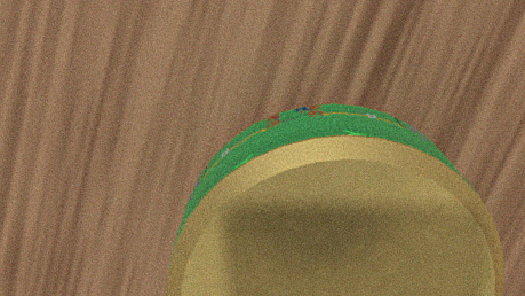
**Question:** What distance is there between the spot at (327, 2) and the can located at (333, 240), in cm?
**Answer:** ~6.1 cm.

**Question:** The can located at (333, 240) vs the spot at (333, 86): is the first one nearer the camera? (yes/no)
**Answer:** Yes.

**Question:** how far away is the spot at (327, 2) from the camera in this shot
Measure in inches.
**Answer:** ~5.5 in.

